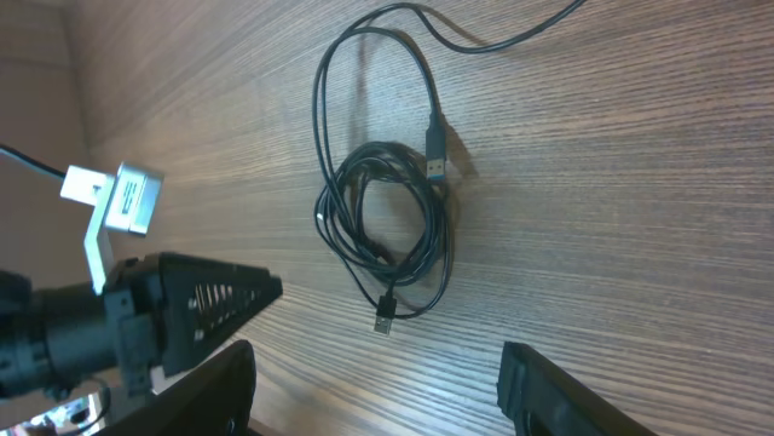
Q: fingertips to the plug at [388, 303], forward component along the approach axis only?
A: approximately 8.0 inches
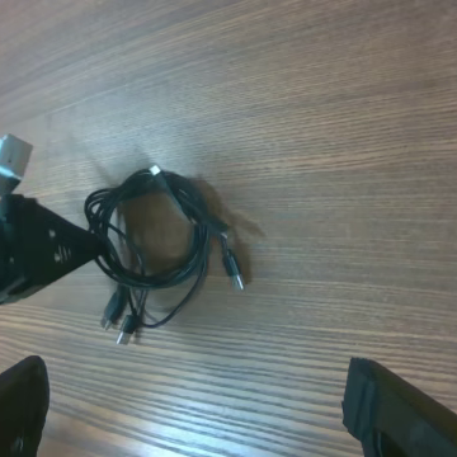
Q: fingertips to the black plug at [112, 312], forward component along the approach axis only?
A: approximately 10.2 inches
